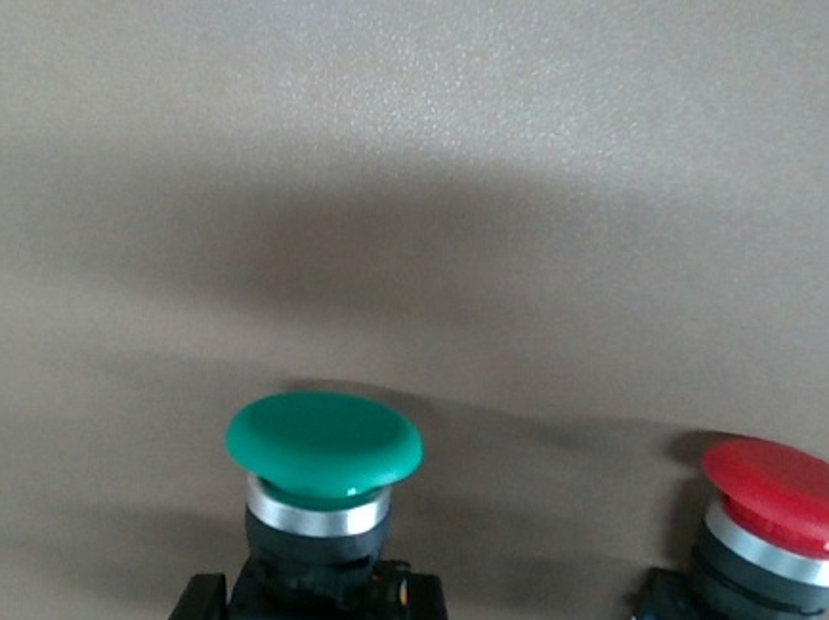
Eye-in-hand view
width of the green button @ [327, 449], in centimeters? Roughly 3.8 cm.
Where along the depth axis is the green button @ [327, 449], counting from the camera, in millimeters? Close to 143 mm.
